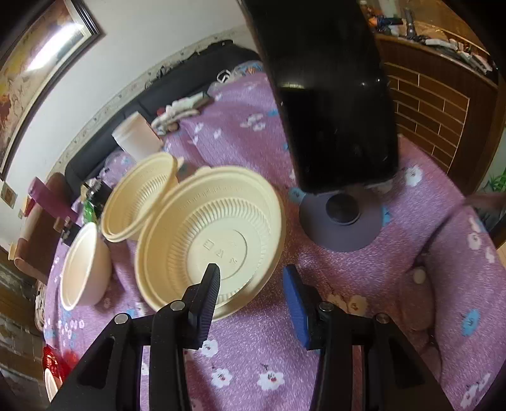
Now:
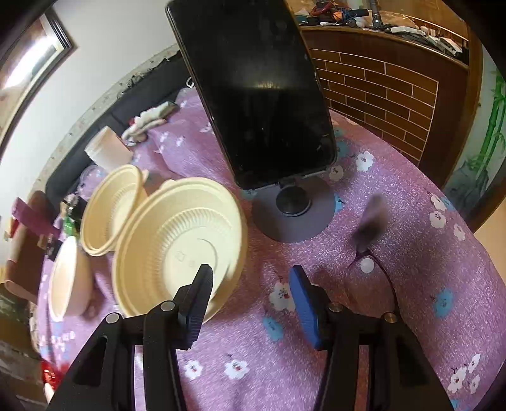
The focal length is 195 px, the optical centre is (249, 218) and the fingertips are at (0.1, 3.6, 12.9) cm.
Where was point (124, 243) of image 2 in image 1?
[148, 229]
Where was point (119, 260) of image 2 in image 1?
[142, 247]
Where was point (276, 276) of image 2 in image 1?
[329, 287]
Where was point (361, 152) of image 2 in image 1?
[411, 166]
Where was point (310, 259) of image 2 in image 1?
[358, 270]
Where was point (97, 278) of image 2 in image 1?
[117, 269]
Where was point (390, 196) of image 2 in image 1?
[436, 213]
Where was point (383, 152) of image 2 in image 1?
[428, 168]
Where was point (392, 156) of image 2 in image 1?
[436, 173]
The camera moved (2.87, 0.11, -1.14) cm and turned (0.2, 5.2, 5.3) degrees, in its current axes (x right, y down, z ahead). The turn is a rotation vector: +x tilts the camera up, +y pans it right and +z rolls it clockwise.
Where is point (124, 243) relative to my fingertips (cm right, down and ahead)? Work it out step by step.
Same point in image 1: (148, 229)
Lens distortion: too large to triangulate
Depth ~ 17.4 cm
Right of the camera ~ -13.3 cm
Down from the camera ~ 2.7 cm
From the fingertips = (right, down, depth) - fingertips = (-13.3, 2.7, 17.4) - (0.1, 3.6, 12.9) = (-13.4, -0.9, 4.5) cm
Would the fingertips close on that exact spot? no
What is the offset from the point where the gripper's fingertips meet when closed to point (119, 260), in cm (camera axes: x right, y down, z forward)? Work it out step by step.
Same point in image 1: (142, 247)
Lens distortion: too large to triangulate
Depth ~ 16.5 cm
Right of the camera ~ -13.6 cm
Down from the camera ~ 4.5 cm
From the fingertips = (right, down, depth) - fingertips = (-13.6, 4.5, 16.5) - (0.1, 3.6, 12.9) = (-13.7, 0.9, 3.6) cm
Would the fingertips close on that exact spot? no
